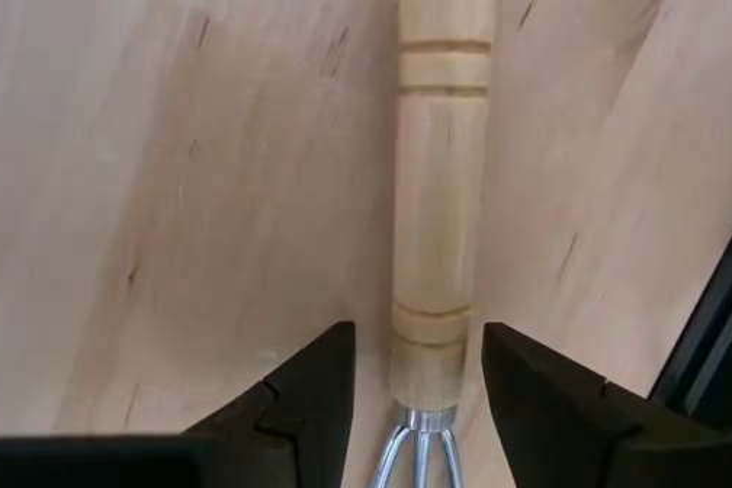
<question>From the jaws, how far left or right is the wooden handle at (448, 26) in cm?</question>
<answer>Right: 0.2 cm</answer>
<question>image from the wrist: is it up or down to get on the wooden handle
a. up b. down</question>
<answer>a. up</answer>
